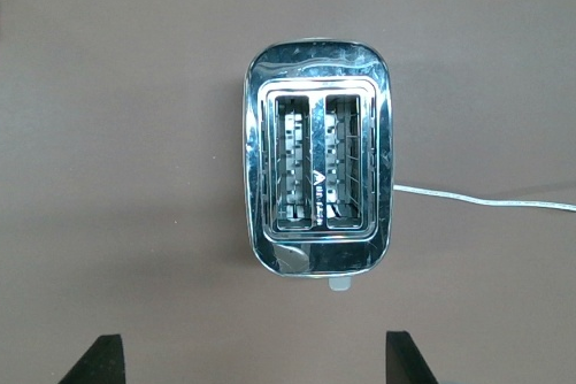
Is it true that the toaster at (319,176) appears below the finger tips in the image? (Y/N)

N

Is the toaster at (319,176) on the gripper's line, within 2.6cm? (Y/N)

N

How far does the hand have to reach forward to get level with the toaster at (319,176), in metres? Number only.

0.310

